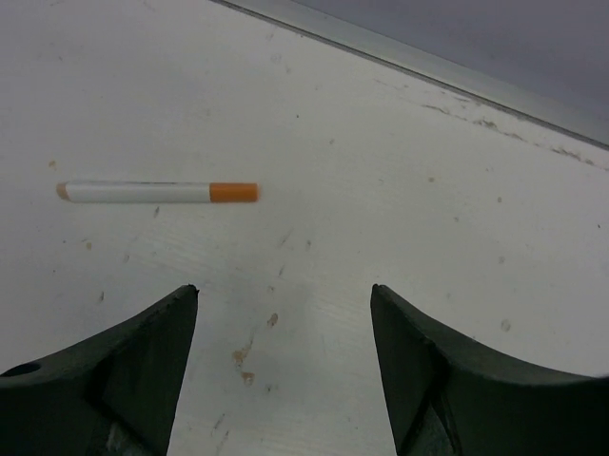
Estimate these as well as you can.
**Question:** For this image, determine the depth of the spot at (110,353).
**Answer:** 8.0 centimetres

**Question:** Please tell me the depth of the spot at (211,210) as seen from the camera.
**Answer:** 24.4 centimetres

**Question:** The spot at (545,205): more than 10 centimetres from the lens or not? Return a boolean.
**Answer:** True

